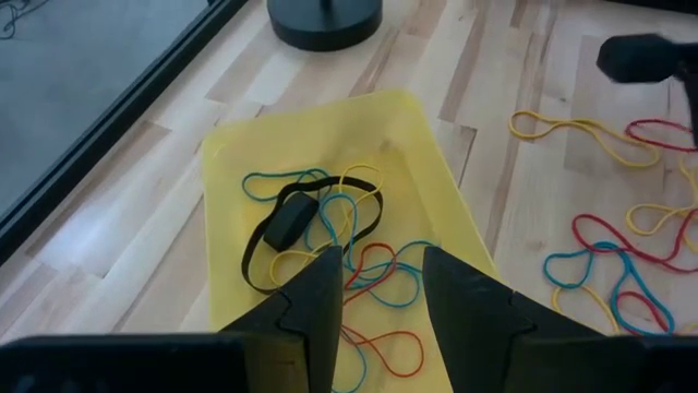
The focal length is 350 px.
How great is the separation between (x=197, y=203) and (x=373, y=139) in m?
0.184

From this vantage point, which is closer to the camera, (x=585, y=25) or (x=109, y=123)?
(x=109, y=123)

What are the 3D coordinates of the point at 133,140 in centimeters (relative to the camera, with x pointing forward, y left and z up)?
(38.5, 24.0, 6.6)

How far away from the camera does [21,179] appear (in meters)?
1.433

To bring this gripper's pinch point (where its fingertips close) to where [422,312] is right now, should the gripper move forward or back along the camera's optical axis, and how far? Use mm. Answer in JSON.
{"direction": "forward", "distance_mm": 167}

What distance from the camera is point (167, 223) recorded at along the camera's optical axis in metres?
0.331

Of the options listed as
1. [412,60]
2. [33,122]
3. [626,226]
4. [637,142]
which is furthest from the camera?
[33,122]

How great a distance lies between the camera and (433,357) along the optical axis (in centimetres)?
26.0

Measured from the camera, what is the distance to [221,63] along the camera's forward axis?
442 millimetres

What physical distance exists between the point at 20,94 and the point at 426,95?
2165mm

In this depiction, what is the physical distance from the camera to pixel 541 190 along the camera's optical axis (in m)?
0.329

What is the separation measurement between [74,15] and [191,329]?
2.524 m

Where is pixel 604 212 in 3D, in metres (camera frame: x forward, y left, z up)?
(0.314, -0.227, -0.011)

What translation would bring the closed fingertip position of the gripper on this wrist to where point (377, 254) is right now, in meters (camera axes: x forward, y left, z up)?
(0.192, -0.012, -0.028)

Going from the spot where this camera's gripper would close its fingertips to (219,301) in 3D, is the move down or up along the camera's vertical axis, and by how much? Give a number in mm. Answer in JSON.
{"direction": "down", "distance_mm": 53}

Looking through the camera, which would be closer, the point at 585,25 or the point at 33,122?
the point at 585,25

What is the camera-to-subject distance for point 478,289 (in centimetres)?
7.6

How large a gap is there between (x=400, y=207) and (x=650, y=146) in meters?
0.260

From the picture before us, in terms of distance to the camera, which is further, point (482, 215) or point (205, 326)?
point (482, 215)

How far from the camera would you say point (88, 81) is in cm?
171.4

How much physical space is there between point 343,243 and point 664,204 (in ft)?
0.957

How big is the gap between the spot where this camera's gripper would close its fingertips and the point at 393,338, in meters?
0.182

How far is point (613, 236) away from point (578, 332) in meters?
0.308

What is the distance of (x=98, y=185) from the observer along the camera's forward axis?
357 millimetres

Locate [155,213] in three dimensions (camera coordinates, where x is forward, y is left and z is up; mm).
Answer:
(337, 189, -13)

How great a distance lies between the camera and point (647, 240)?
29.9 centimetres

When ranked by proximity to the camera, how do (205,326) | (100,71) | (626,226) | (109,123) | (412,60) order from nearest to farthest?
(205,326) < (626,226) < (109,123) < (412,60) < (100,71)
